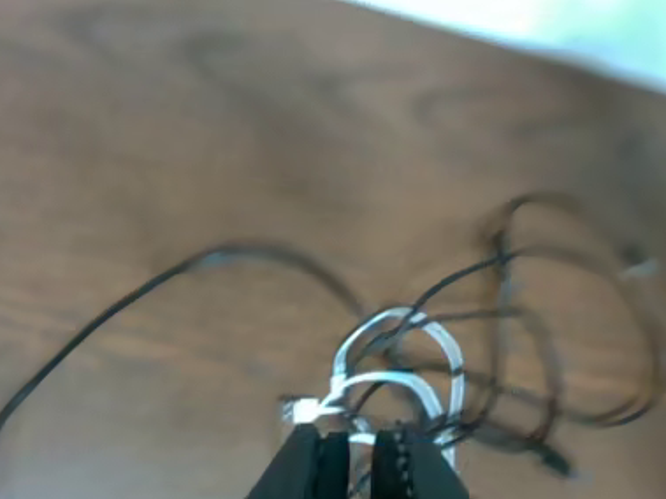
<question>How far away from the viewer does the white coil at pixel x=399, y=350 sit (metres)? Just the number.</question>
<answer>0.445</answer>
<question>Depth estimate for point x=556, y=338, please. [metres] Just the number.</question>
<answer>0.491</answer>
<question>What's the range from the camera to point x=150, y=7 (metres)? Just the number.</question>
<answer>0.469</answer>
